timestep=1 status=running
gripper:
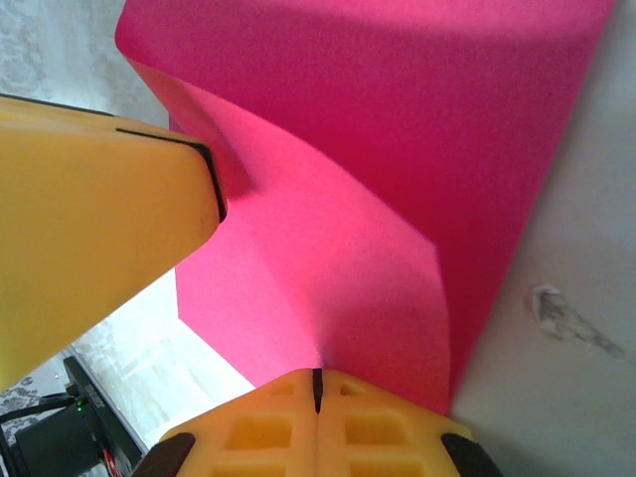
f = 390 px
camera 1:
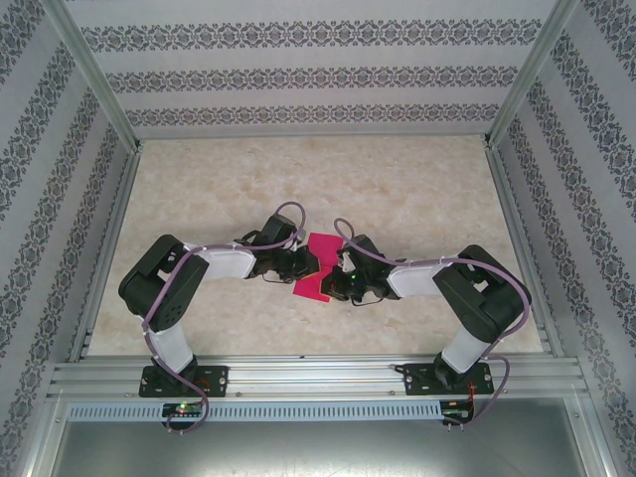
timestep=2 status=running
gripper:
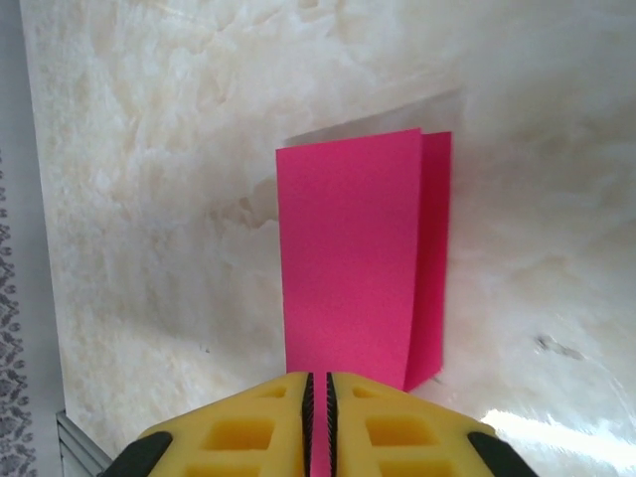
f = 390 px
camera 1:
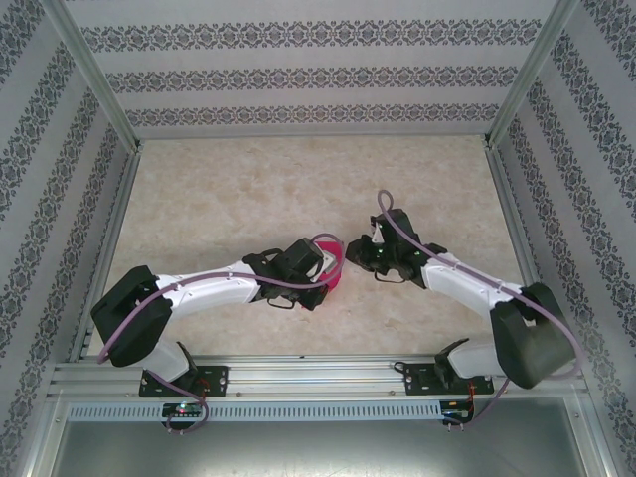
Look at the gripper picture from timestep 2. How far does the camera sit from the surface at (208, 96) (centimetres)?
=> 26.2
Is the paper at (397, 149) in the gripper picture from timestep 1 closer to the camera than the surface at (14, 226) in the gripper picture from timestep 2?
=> yes
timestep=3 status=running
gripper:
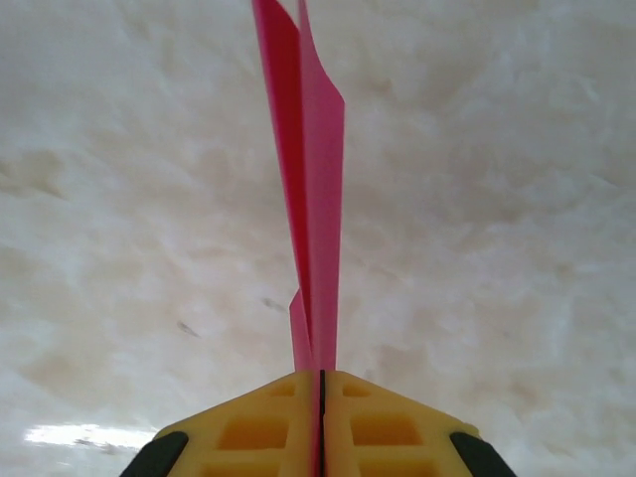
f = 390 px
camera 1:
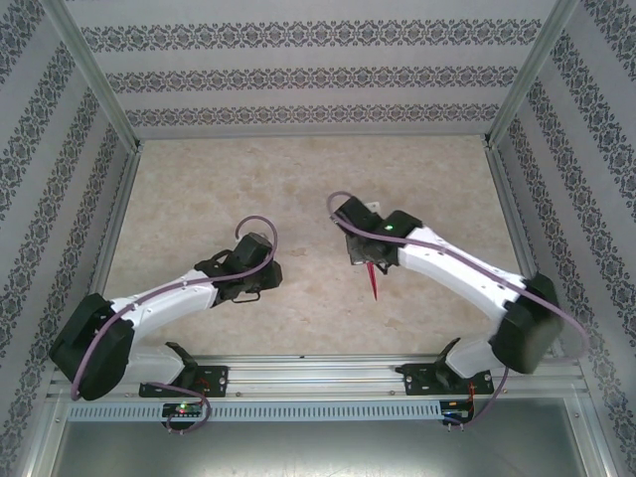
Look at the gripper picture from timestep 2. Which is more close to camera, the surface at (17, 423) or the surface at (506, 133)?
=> surface at (506, 133)
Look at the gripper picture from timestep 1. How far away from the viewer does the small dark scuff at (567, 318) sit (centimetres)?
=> 5.1
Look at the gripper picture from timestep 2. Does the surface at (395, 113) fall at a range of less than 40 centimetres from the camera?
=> yes
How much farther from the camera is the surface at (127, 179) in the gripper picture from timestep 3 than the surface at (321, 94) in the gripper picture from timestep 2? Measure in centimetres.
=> 3.7
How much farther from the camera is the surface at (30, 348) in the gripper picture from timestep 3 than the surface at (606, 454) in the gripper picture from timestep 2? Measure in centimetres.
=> 9.6
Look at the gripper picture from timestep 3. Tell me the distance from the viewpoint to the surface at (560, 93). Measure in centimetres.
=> 26.0
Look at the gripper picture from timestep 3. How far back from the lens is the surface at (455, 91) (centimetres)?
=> 25.3
